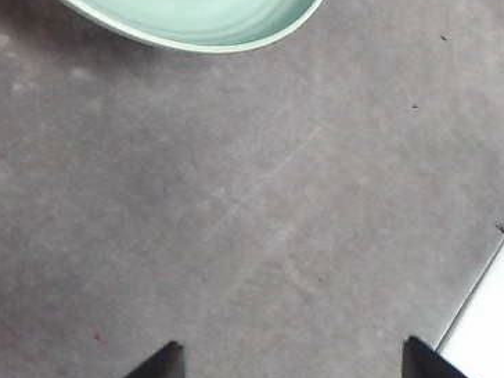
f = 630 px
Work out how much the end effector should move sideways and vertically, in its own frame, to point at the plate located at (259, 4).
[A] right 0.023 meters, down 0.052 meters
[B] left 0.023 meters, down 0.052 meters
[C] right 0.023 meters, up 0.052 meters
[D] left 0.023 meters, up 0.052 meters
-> D
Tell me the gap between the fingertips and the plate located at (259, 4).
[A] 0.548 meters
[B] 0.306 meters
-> B
